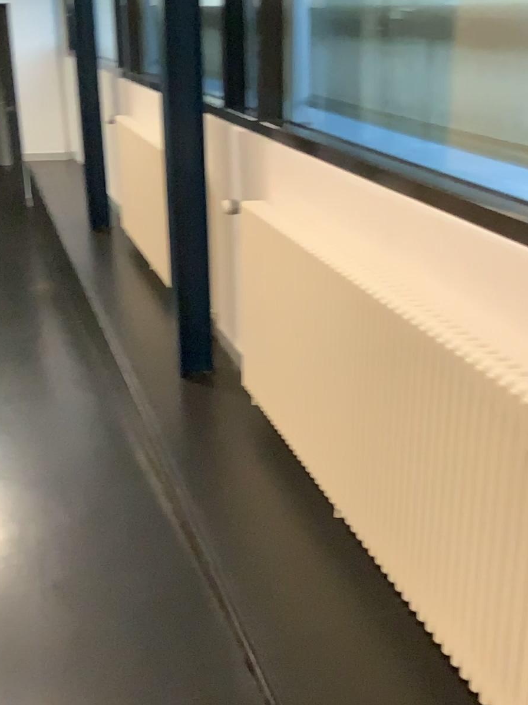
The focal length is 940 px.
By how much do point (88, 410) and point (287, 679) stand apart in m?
2.32

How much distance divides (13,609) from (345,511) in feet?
3.25

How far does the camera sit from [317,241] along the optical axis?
289cm

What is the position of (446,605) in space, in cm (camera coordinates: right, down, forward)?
(42, 58, 212)

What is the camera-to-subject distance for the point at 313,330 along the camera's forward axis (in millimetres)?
2881

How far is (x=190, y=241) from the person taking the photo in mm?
4057

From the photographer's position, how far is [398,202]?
246 cm

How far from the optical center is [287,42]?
398 centimetres

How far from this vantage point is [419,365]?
2.17m

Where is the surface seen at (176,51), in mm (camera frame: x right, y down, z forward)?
(-348, -1206, 3888)

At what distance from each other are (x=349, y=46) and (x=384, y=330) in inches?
54.6

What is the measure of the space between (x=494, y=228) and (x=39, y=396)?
9.94 feet

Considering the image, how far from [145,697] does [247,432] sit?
146 centimetres

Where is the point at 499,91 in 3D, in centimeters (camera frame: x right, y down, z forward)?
(59, -65, 237)

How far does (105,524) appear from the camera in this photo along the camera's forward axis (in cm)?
321

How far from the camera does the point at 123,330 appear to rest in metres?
4.92

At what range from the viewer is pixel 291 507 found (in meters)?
3.04
